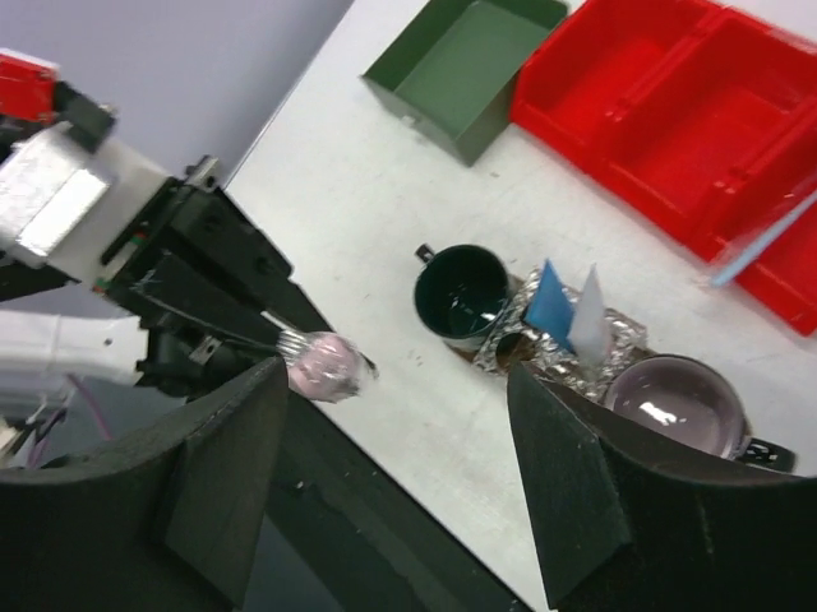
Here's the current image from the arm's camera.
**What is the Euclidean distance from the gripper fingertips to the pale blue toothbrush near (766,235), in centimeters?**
approx 40.2cm

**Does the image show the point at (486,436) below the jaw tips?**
Yep.

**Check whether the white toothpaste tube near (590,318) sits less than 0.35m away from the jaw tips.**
yep

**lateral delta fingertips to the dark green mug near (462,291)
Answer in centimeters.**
6.2cm to the right, roughly.

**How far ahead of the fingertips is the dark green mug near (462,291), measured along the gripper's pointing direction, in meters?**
Close to 0.267m.

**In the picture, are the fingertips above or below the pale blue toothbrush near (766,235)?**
The fingertips appear below the pale blue toothbrush near (766,235) in the picture.

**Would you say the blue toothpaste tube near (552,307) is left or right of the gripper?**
Confirmed: right.

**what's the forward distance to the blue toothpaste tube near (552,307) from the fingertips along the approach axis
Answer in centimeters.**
14.8cm from the fingertips.

